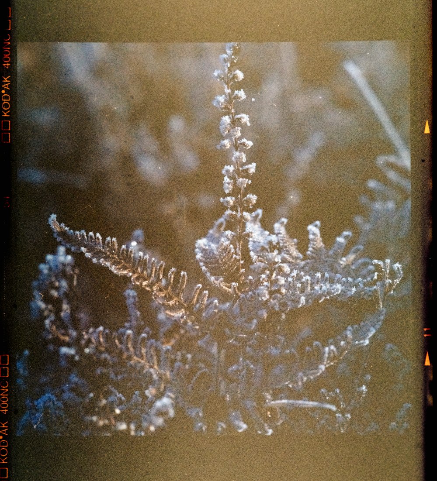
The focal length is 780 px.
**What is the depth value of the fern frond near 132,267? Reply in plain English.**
It's 0.464 meters away.

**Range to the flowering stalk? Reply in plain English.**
Roughly 0.465 meters.

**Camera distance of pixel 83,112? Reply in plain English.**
The camera is 0.464 meters from pixel 83,112.

